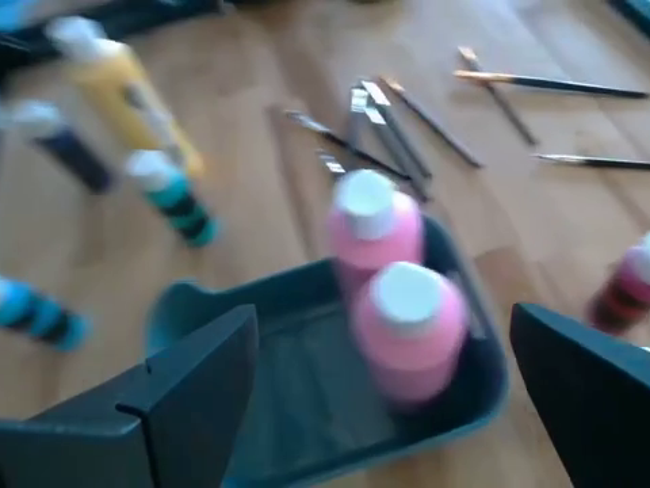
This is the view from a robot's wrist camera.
<question>When you look at this photo, can you tell me which of the two, the spot at (375, 90) or the spot at (572, 221), is positioned farther away from the camera that took it?</question>
<answer>the spot at (375, 90)</answer>
<question>For this image, is the spot at (348, 25) less than 100 cm away from the camera? (yes/no)</question>
<answer>yes</answer>
<question>Relative to the camera, is the spot at (435, 254) nearer than the spot at (145, 275)? (yes/no)</question>
<answer>yes</answer>
<question>Verify: the spot at (585, 296) has smaller depth from the camera than the spot at (11, 393). (yes/no)</question>
<answer>yes</answer>
<question>The spot at (585, 296) from the spot at (435, 254), distance?</question>
<answer>13.2 cm</answer>
